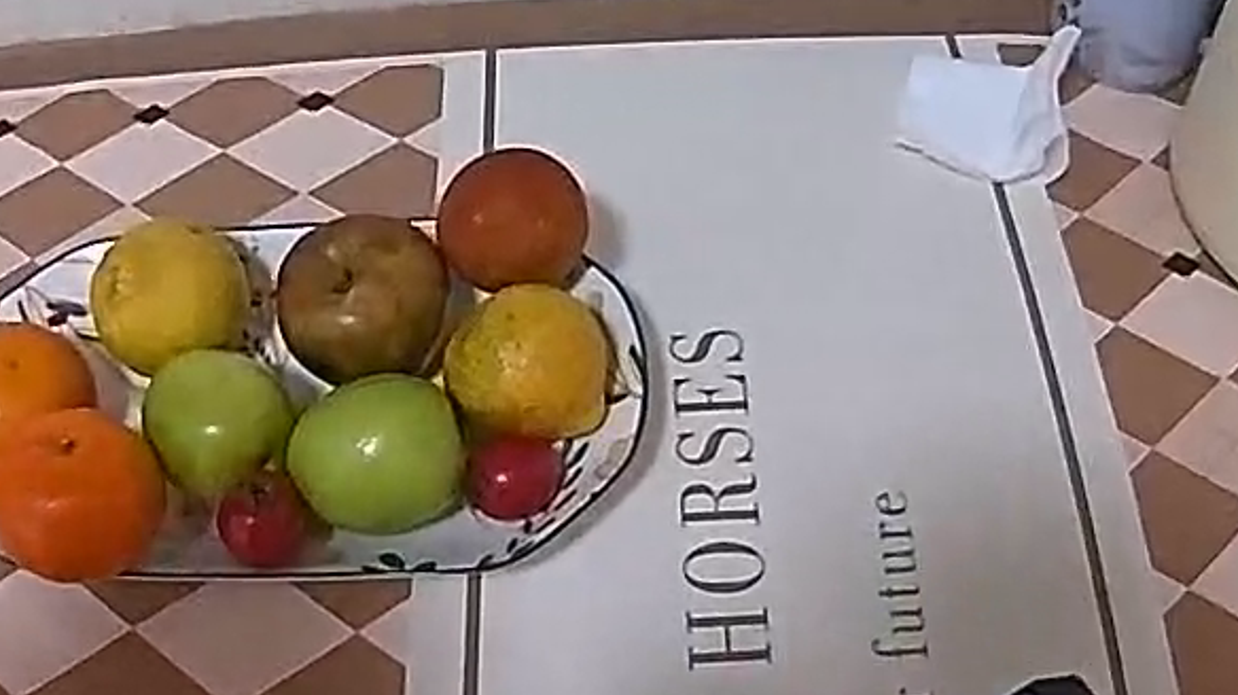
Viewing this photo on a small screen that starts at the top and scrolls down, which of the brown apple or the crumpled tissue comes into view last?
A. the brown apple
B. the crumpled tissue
A

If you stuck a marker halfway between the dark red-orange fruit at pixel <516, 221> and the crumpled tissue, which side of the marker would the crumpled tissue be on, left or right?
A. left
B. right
B

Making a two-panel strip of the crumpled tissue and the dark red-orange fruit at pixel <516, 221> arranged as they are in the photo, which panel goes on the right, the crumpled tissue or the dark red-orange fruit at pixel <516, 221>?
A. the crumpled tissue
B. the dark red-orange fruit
A

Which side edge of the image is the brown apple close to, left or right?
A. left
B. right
A

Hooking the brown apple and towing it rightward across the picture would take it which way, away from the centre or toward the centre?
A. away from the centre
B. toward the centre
B

